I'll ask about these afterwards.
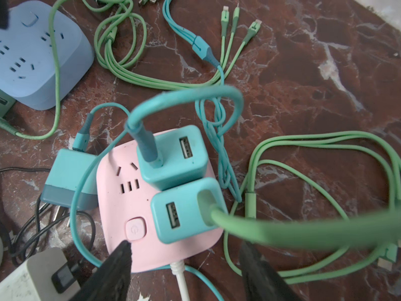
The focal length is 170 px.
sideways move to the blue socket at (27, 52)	left by 15.9 cm
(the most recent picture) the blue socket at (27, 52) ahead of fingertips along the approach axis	14.0 cm
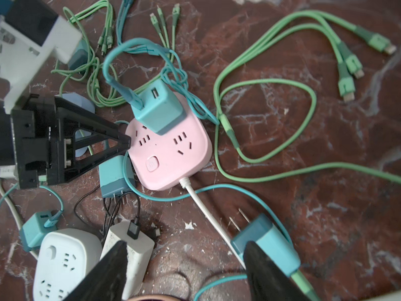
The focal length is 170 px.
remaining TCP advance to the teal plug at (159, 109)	10.3 cm
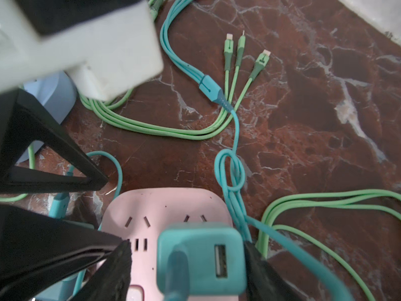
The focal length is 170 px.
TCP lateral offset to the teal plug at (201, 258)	right by 0.9 cm
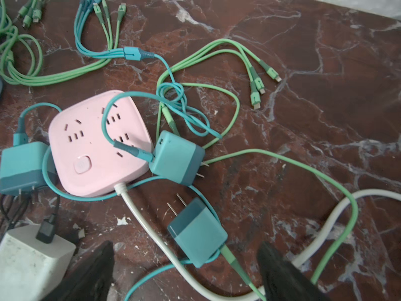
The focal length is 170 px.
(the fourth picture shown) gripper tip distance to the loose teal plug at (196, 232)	6.8 cm
